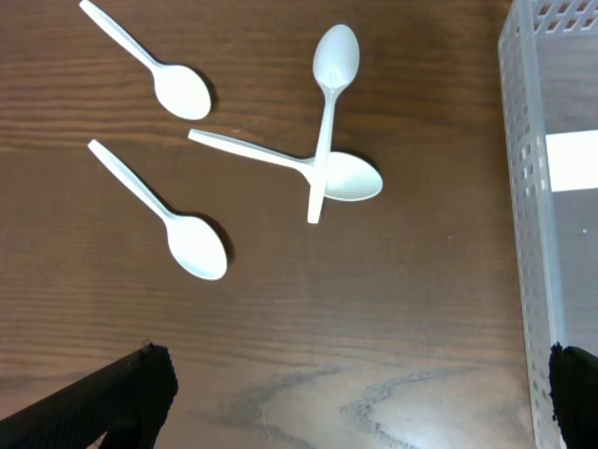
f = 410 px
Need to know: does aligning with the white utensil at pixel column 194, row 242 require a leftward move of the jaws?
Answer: yes
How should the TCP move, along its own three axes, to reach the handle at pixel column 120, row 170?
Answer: 19.8 cm left, 3.5 cm down, 25.1 cm forward
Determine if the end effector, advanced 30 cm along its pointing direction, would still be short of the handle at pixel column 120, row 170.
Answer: no
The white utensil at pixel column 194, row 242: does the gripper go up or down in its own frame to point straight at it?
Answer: down
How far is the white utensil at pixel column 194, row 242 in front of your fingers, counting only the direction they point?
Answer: 21.0 cm
